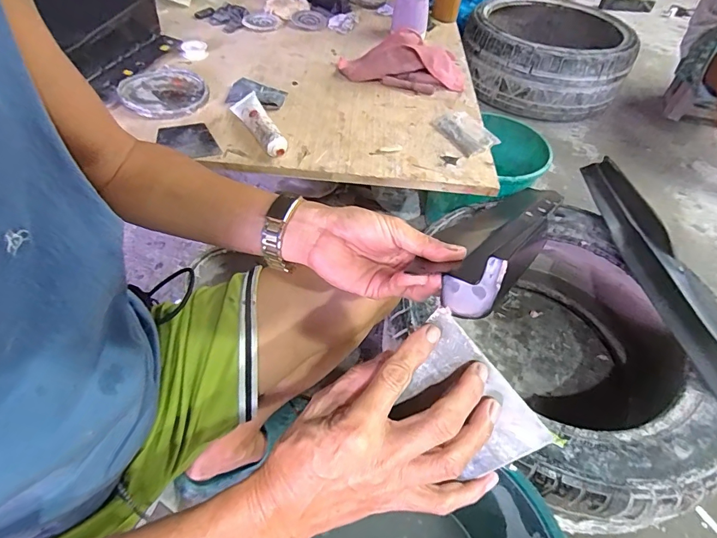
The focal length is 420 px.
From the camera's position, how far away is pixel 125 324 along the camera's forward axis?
390 mm

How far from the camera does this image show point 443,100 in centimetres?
84.2

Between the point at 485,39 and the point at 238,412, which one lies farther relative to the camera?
the point at 485,39

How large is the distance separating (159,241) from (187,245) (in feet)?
0.252

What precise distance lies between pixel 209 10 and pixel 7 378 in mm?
1002

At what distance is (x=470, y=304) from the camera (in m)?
0.282

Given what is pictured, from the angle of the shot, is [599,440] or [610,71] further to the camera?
[610,71]

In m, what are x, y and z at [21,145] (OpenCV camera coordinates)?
(-0.208, -0.076, 0.258)

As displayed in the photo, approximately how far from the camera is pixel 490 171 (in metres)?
0.707

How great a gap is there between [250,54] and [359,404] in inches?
34.35

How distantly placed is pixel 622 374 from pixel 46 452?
1.119 meters

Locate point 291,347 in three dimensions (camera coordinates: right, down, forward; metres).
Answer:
(-0.085, 0.099, 0.524)

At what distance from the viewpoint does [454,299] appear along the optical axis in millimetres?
285

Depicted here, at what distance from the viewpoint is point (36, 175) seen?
0.274 m

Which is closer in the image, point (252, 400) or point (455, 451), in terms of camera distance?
point (455, 451)

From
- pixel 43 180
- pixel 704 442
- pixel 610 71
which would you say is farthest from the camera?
pixel 610 71

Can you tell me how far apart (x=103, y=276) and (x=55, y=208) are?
73 mm

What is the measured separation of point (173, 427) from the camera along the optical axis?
479 mm

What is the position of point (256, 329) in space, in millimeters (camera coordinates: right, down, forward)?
(-126, 74, 514)

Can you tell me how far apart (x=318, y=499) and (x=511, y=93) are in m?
1.614

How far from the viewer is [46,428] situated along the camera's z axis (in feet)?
1.107

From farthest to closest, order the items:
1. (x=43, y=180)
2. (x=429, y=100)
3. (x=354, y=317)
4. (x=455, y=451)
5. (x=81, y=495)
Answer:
(x=429, y=100) → (x=354, y=317) → (x=81, y=495) → (x=43, y=180) → (x=455, y=451)

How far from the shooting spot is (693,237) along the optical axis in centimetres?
119.9
